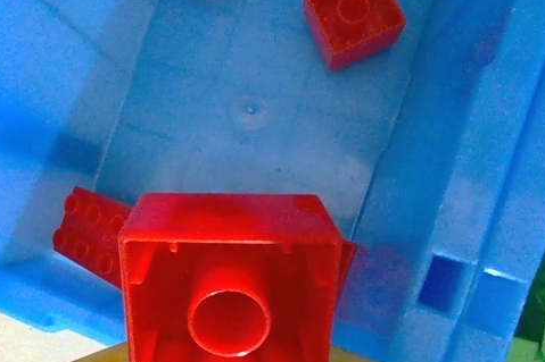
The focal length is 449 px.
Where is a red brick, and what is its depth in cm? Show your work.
Position in the image: (229, 321)
Endpoints: (129, 336), (330, 336)
Span in pixels = 330 − 129 = 201 px
True span ≈ 3.0 cm
Depth = focal length × true span ÷ span in pixels = 449 × 3.0 ÷ 201 = 6.7 cm
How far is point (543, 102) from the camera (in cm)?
9.1
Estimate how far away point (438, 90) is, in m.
0.137
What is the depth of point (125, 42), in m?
0.205
